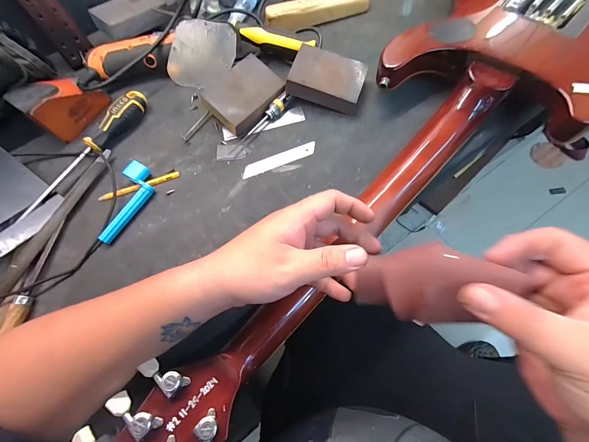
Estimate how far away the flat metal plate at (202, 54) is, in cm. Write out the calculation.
Edge pixels: (199, 18), (199, 89)
Physical size ≈ 10.4 cm
Size in pixels = 89 - 18 = 71 px
Focal length ≈ 280 px
Depth = focal length * physical size / size in pixels = 280 * 10.4 / 71 = 41.0 cm
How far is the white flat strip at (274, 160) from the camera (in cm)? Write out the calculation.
Edge pixels: (243, 174), (314, 147)
Physical size ≈ 10.4 cm
Size in pixels = sqrt((314 - 243)^2 + (174 - 147)^2) = 76 px
Depth = focal length * physical size / size in pixels = 280 * 10.4 / 76 = 38.3 cm
